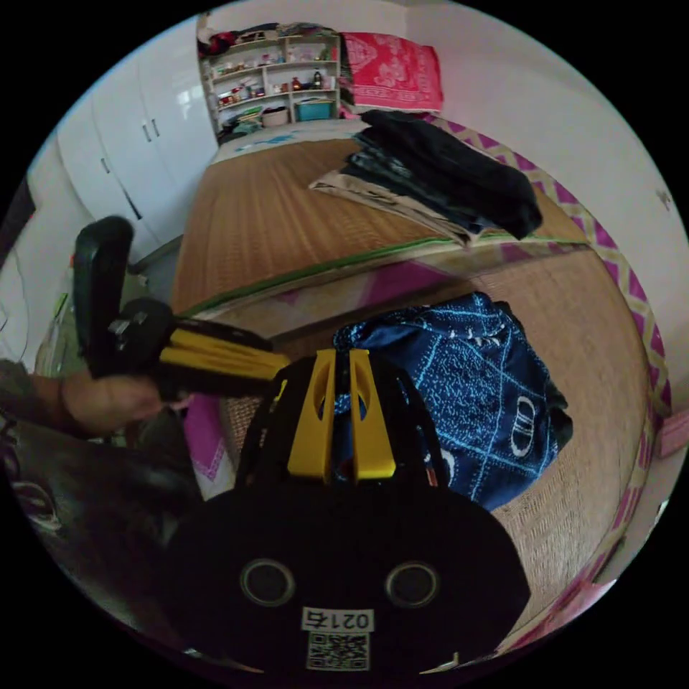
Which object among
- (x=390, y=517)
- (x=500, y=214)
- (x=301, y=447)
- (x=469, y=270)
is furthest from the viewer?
(x=469, y=270)

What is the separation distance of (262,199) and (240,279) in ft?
1.108

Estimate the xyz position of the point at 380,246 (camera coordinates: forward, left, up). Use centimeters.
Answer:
(39.8, -7.1, 22.0)

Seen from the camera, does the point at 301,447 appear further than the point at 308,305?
No

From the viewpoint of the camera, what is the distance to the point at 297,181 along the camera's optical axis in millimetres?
518

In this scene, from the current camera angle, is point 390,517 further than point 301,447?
No

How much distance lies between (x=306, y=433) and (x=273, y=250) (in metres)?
0.436

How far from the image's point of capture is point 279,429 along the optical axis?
0.236ft

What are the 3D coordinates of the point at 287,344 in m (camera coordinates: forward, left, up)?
(0.324, 0.098, 0.009)

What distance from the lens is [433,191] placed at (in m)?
0.346

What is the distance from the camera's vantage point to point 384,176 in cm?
38.6

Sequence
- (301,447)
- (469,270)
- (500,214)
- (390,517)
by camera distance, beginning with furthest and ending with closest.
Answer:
(469,270) → (500,214) → (301,447) → (390,517)

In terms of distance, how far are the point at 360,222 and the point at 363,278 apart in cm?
16.5

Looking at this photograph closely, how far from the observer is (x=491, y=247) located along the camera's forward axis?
0.442 meters

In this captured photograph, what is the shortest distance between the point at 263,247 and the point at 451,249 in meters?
0.443

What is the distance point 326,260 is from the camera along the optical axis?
38.0cm

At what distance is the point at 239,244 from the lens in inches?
16.34

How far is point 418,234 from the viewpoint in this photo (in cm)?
41.4

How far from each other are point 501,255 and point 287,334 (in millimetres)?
588

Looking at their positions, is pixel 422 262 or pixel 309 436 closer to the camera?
pixel 309 436

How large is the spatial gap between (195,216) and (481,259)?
2.917ft

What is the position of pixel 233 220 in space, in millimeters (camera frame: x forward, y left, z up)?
(455, 322, 366)

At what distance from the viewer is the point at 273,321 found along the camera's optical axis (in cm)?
34.1
